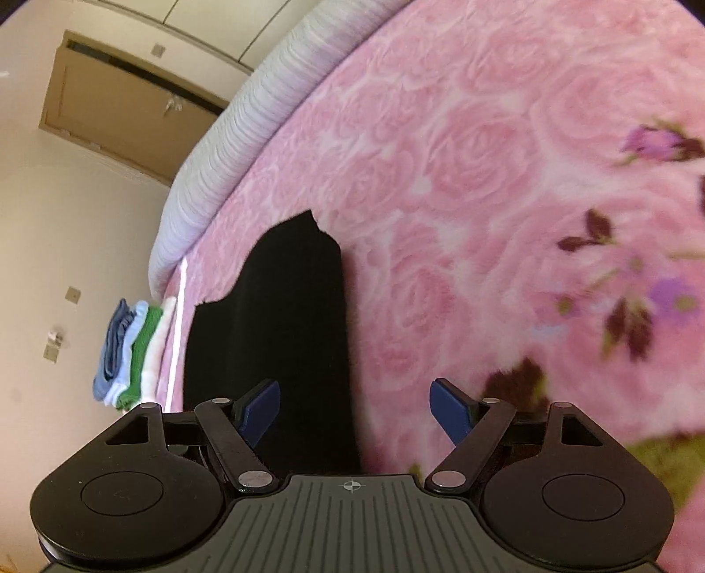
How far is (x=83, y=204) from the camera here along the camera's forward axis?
1643mm

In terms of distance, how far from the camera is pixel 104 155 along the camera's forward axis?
1.860 metres

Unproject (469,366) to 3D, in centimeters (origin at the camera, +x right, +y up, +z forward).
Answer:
(5.9, -3.1, 15.5)

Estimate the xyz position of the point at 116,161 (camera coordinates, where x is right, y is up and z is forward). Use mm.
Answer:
(-1871, 1144, 1953)

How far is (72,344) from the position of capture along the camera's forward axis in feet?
4.387

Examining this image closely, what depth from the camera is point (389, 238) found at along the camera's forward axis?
0.244 meters

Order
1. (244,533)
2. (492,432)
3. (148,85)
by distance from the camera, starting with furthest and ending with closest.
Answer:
1. (148,85)
2. (492,432)
3. (244,533)

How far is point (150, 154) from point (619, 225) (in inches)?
107.13

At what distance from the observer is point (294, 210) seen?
1.430 ft

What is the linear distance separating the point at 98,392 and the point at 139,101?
6.513 feet

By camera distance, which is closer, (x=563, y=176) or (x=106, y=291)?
(x=563, y=176)

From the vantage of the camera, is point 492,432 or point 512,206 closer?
point 492,432

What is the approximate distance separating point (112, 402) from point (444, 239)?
3.048 ft

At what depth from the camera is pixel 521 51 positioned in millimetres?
200

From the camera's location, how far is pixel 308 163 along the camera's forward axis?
0.473 metres

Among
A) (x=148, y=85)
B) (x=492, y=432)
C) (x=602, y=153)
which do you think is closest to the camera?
(x=492, y=432)

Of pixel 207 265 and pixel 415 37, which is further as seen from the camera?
pixel 207 265

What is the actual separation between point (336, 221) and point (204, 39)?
2142 mm

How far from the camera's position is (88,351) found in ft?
4.614

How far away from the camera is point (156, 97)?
1.570m

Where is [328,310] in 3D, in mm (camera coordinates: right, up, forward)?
(-16, -4, 232)

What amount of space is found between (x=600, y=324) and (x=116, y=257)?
2350 millimetres

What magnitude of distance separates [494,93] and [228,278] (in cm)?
49.6
